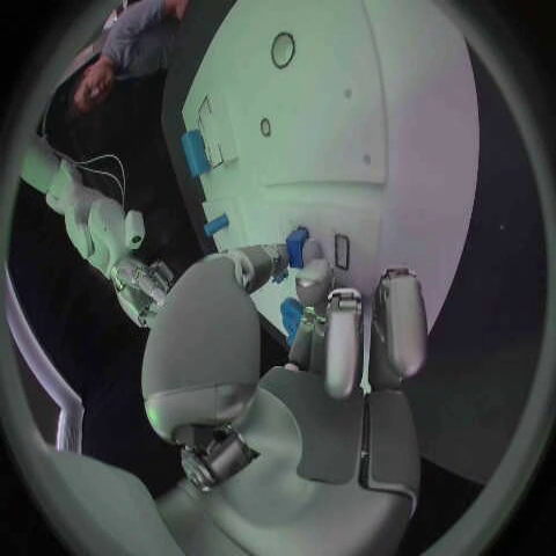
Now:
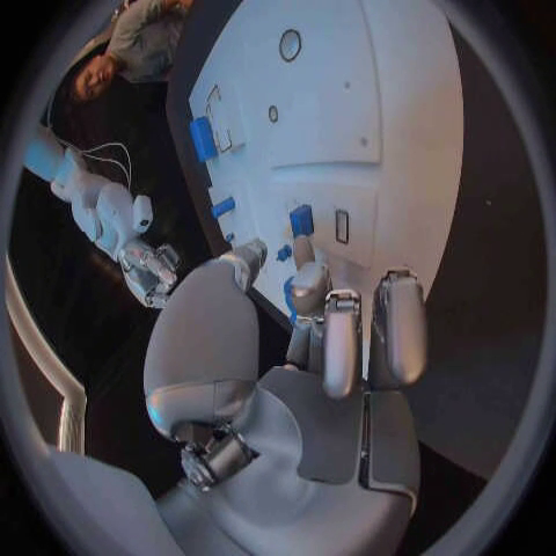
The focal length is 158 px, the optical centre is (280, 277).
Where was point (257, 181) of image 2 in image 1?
[251, 199]
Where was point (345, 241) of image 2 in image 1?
[345, 267]
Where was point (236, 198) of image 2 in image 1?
[230, 216]
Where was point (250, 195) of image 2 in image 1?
[244, 213]
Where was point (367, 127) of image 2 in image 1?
[371, 143]
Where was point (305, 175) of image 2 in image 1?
[301, 195]
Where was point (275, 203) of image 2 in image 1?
[269, 223]
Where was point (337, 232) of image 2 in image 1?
[336, 257]
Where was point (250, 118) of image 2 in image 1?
[242, 132]
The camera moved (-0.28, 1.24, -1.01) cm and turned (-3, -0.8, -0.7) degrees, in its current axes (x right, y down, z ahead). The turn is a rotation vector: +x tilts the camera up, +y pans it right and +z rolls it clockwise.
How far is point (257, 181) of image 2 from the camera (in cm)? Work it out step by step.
In image 1: (251, 199)
Lens distortion: too large to triangulate
Estimated depth ≈ 17.5 cm
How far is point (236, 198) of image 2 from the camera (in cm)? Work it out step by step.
In image 1: (230, 216)
Lens distortion: too large to triangulate
Estimated depth ≈ 23.0 cm
